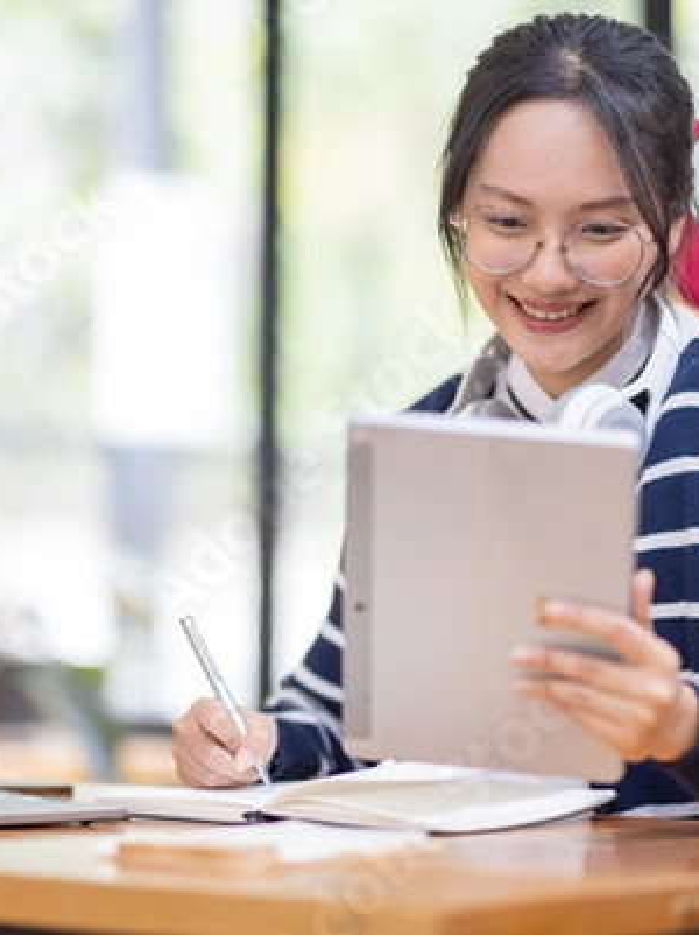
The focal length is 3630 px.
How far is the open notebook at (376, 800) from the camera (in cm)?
257.6
